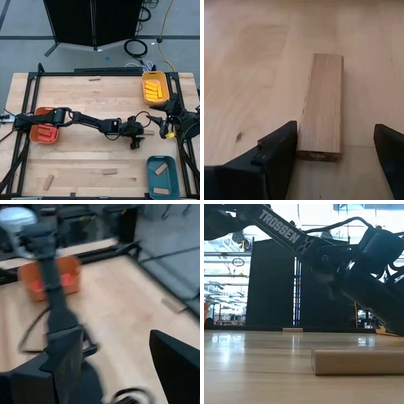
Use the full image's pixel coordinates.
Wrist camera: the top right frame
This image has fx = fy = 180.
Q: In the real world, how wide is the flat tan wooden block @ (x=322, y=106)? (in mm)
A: The width across the flat tan wooden block @ (x=322, y=106) works out to 21 mm.
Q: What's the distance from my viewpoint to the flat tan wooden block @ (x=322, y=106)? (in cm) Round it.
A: The flat tan wooden block @ (x=322, y=106) appears at a camera distance of 10 cm.
